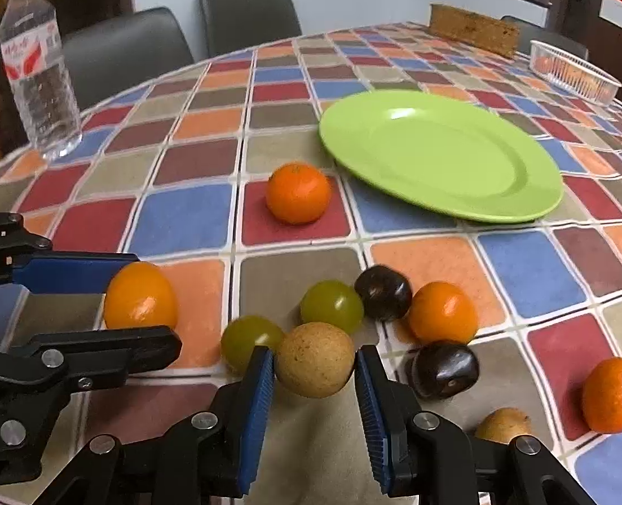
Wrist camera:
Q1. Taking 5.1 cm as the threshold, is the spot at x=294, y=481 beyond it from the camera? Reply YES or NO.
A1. YES

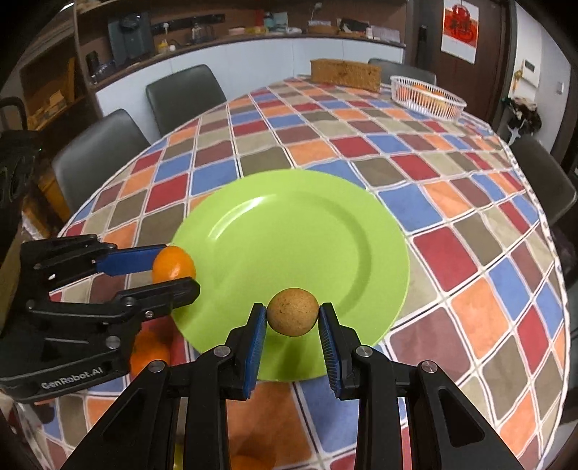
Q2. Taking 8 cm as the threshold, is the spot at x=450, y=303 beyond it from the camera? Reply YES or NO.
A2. YES

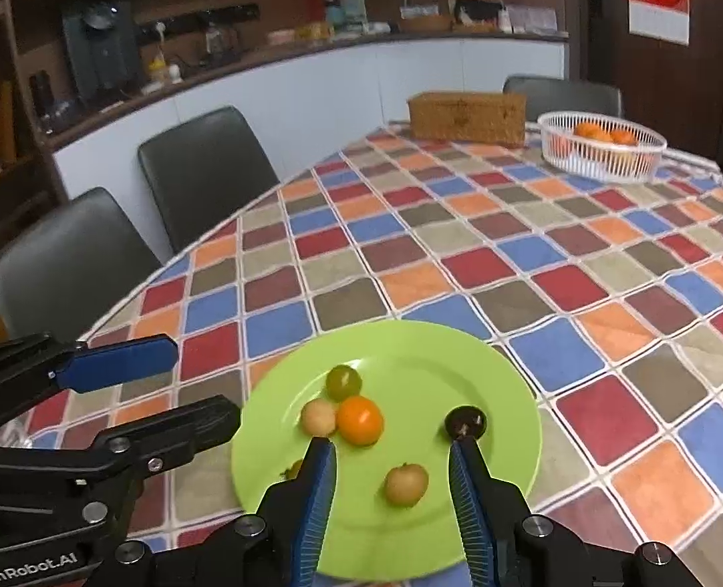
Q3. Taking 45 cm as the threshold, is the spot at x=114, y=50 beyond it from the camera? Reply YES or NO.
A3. YES

